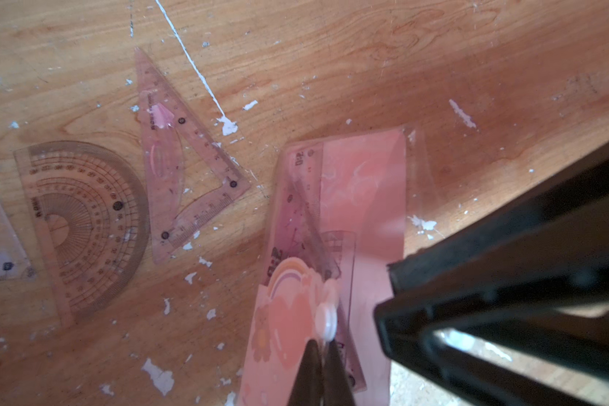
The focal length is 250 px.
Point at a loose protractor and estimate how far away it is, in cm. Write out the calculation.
Position in the image: (78, 228)
Edge pixels: (69, 141), (114, 296)
Apparent span = √((114 - 69)² + (296 - 141)²) = 161 px
True span ≈ 9.1 cm
Depth = focal length × true span / apparent span = 250 × 9.1 / 161 = 14.1 cm
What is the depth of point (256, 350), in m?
0.138
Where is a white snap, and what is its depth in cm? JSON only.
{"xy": [327, 319], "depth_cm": 9.8}
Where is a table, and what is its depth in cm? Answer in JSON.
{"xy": [458, 57], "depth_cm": 20.1}
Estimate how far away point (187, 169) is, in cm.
15.2
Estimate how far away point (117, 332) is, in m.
0.131
